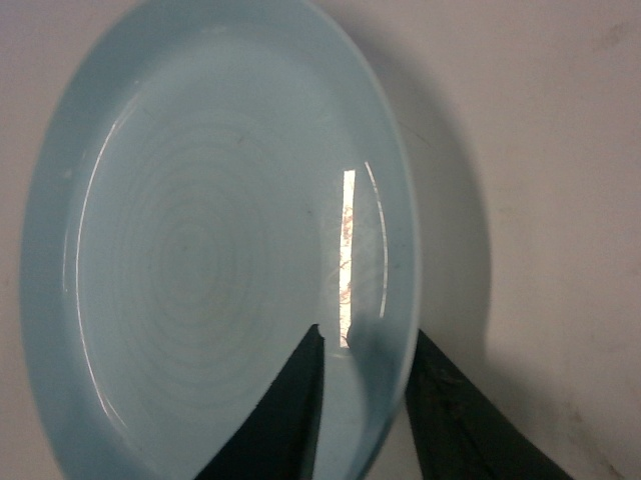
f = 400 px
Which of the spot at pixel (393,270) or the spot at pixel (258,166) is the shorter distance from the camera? spot at pixel (393,270)
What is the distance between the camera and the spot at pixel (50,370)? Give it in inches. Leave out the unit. 6.7
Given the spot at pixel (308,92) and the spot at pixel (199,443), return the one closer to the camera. spot at pixel (308,92)
